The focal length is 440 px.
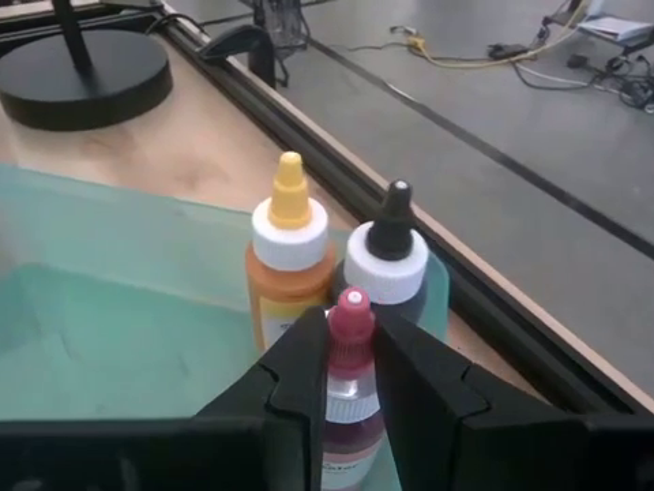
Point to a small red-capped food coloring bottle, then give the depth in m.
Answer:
[349, 358], 0.107 m

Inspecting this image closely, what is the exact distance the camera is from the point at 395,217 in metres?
0.135

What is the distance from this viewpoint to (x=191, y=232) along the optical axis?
217 millimetres

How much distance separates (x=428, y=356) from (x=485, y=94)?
2.377 m

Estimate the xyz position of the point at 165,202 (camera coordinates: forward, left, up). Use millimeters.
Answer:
(205, 76, 20)

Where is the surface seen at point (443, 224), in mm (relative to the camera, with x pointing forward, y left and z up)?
(1537, -397, 72)

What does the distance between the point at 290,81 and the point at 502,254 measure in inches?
54.27

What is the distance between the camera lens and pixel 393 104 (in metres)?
2.103

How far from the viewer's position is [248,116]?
387mm

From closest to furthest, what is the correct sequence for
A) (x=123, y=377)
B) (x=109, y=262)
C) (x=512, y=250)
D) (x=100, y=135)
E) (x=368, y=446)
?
(x=368, y=446) < (x=123, y=377) < (x=109, y=262) < (x=100, y=135) < (x=512, y=250)

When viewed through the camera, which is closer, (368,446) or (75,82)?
(368,446)

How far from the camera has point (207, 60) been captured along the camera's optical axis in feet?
1.384

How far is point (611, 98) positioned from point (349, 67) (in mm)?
1302

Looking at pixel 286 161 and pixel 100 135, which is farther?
pixel 100 135

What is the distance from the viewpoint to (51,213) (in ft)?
0.741

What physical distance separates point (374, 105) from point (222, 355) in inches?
79.19

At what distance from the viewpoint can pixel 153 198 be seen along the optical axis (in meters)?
0.205

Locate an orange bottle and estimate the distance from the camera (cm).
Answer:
[286,262], 15.4 cm

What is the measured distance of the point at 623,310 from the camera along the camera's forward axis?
1.312 metres
